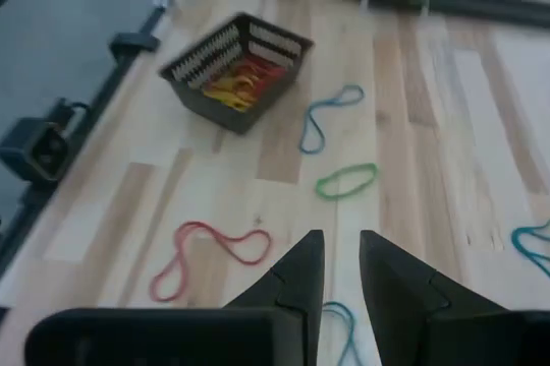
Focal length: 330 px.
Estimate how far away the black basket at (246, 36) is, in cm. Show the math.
Real span ≈ 11.2 cm
Edges: (209, 36), (275, 99)
Apparent span = sqrt((275 - 209)^2 + (99 - 36)^2) = 91 px
Depth = focal length * real span / apparent span = 330 * 11.2 / 91 = 40.6 cm
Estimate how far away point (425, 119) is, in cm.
42.9
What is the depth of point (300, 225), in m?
0.33
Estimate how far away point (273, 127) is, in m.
0.39
